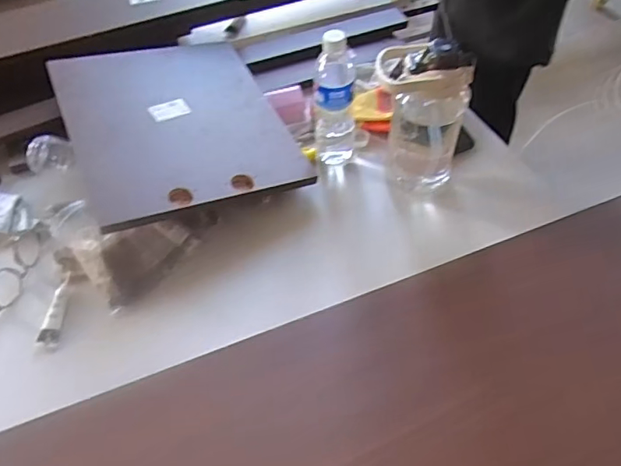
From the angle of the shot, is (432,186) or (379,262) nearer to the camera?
(379,262)

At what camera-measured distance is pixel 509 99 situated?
1.297 m

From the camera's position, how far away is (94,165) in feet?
2.600

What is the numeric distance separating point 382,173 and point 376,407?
1.310ft

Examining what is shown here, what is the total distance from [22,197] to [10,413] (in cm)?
36.8

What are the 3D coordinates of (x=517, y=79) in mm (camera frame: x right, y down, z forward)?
(485, -358, 1250)

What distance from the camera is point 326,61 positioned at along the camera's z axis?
79.8 centimetres

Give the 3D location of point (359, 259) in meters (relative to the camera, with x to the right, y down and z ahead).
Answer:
(0.074, 0.039, 0.806)

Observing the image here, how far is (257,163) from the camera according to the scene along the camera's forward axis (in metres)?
0.845

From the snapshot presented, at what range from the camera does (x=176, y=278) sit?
788 mm

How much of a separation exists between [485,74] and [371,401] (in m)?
0.861

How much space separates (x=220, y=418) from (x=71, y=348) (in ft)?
0.730

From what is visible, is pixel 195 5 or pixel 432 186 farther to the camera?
pixel 195 5

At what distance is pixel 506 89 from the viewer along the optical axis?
4.127ft

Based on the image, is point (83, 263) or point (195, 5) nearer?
point (83, 263)

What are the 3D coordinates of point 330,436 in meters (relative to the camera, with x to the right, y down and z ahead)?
(0.026, 0.264, 0.692)

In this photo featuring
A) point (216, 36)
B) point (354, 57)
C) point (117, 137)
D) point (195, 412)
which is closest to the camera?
point (195, 412)

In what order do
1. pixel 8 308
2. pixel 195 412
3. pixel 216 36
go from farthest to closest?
1. pixel 216 36
2. pixel 8 308
3. pixel 195 412

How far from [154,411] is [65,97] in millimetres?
538

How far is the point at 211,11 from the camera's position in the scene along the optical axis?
44.13 inches

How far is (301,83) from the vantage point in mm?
1019

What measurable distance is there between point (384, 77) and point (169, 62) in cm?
46.2

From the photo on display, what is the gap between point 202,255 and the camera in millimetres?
807
